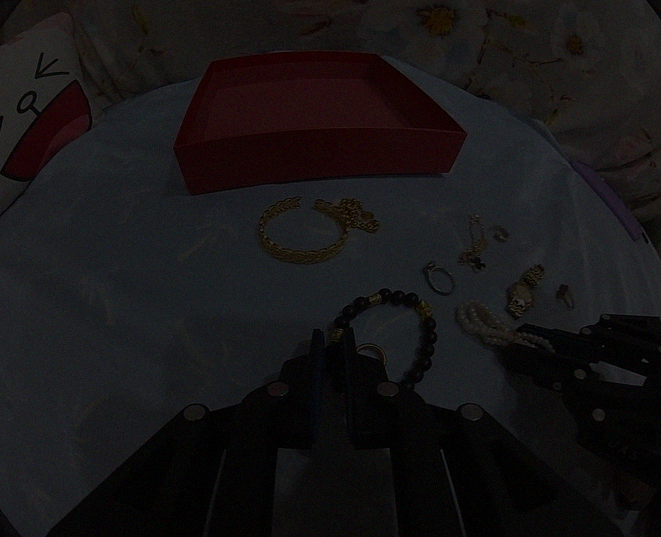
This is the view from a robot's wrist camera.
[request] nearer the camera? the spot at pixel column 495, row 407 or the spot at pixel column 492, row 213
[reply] spot at pixel column 495, row 407
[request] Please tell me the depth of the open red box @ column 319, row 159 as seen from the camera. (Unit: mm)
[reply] 197
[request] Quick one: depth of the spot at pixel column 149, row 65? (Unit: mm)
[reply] 289
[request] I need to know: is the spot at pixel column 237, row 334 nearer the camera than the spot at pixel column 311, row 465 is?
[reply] nope
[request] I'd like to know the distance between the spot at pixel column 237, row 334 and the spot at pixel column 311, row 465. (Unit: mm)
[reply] 73
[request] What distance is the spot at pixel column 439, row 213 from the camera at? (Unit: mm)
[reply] 209
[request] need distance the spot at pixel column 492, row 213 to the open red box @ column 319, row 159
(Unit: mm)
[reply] 165
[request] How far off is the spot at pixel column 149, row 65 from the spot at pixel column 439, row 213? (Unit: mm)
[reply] 505
